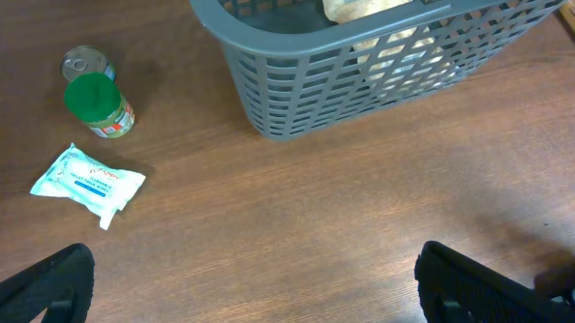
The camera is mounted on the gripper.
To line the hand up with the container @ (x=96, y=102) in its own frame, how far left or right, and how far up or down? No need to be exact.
left 226 millimetres; down 54 millimetres
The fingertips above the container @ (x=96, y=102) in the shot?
no
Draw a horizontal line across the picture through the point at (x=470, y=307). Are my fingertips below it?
no
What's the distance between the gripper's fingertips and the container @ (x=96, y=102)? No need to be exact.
402 millimetres
